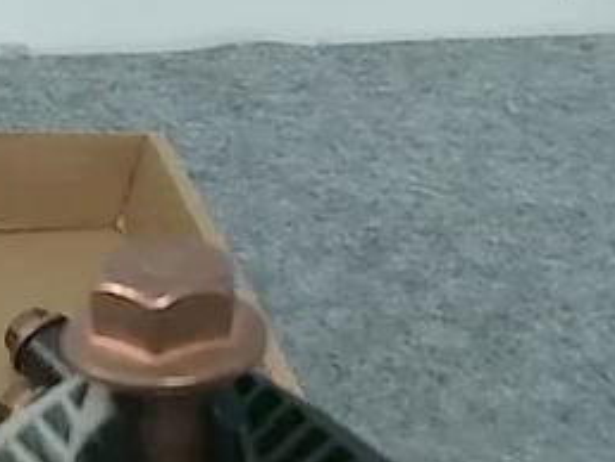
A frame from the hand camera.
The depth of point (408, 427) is 331 mm.
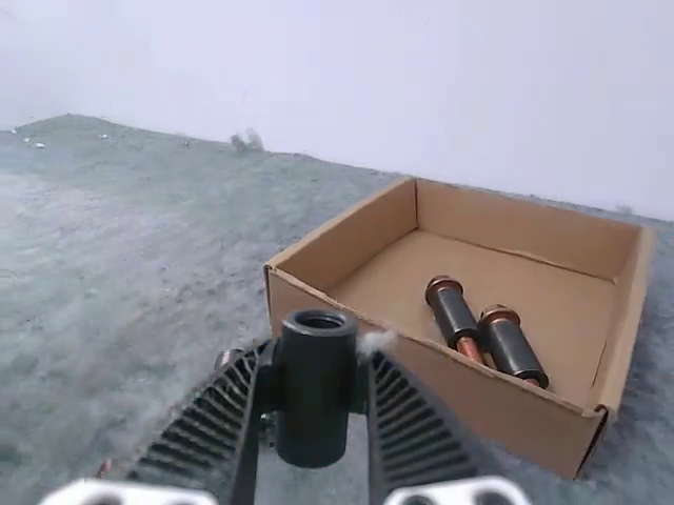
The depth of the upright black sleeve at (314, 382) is 107 mm.
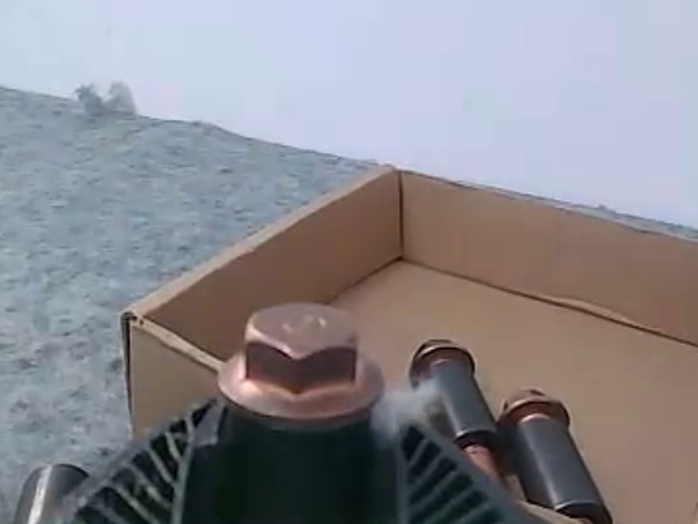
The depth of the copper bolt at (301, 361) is 104 mm.
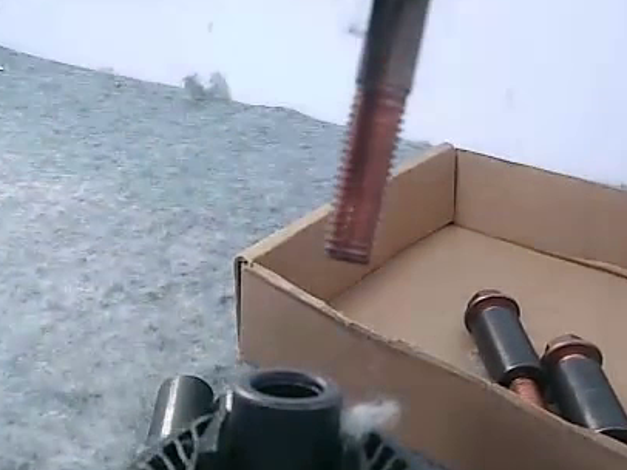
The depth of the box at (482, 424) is 183 mm.
